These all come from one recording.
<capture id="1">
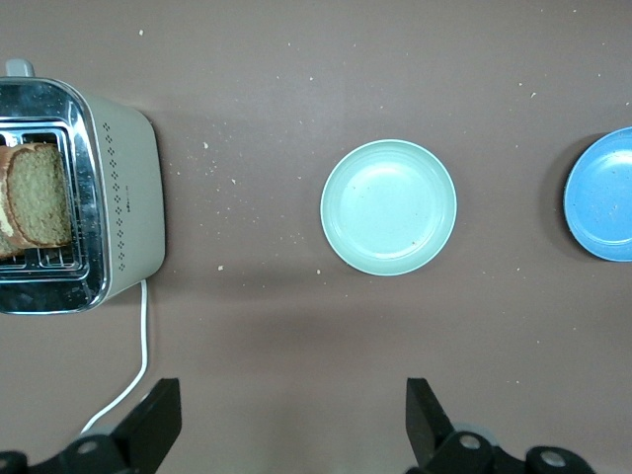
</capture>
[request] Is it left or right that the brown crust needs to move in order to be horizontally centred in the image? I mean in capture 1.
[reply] right
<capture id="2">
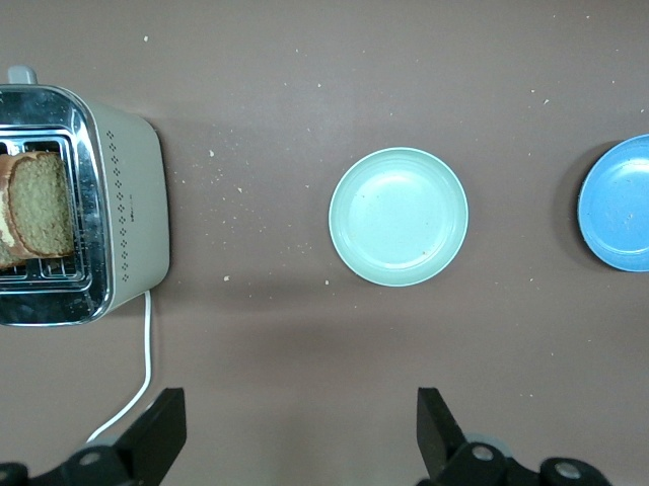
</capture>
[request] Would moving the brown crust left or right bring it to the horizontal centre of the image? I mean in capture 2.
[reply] right
